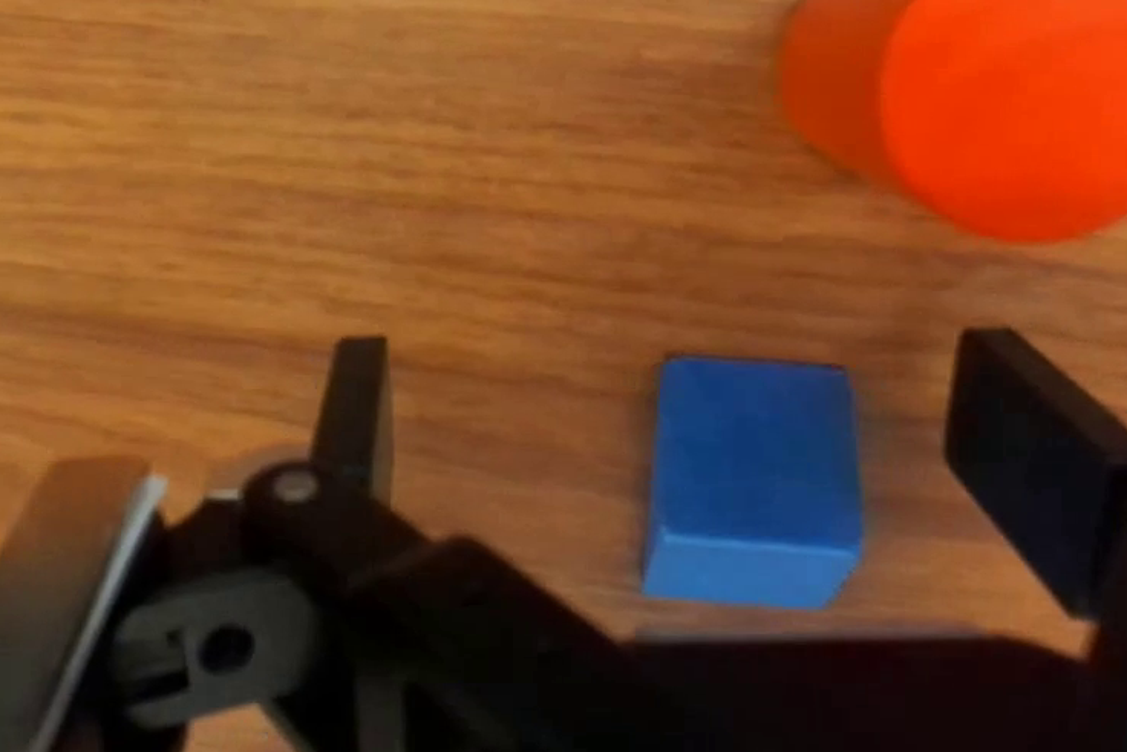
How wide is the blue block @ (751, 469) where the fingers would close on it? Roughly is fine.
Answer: 3 centimeters
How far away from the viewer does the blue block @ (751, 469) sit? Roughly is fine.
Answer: 16 centimeters
